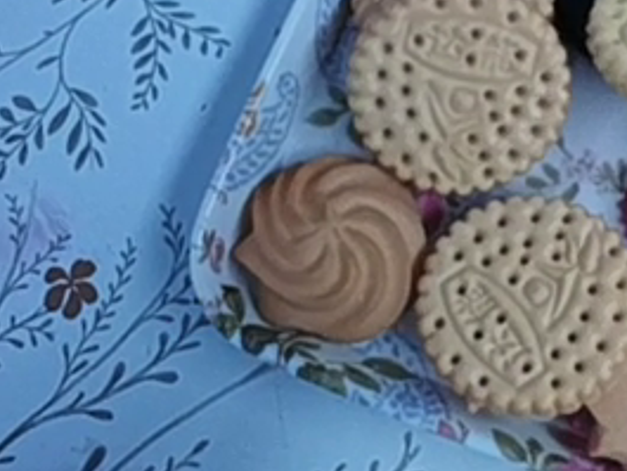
> Need depth of point (192, 453) from the camera. [centimetres] No need to be exact.
Point (192, 453) has a depth from the camera of 18 cm.
> Need depth of point (98, 289) from the camera. [centimetres] No need to be exact.
From the viewpoint of this photo, point (98, 289) is 19 cm away.
> whether point (597, 5) is farther from the viewer than point (3, 235)
Write 1 for yes and 0 for no.
0
> Distance of point (330, 306) from the lens, in centimetres? No need to be exact.
The range from the camera to point (330, 306) is 17 cm.
> So is point (39, 299) further from the camera than 12 cm, would you say? Write 1 for yes and 0 for no.
1
> Work out how far point (344, 140) is from the camera's viewpoint. [centimetres] No need to be exact.
The camera is separated from point (344, 140) by 19 cm.
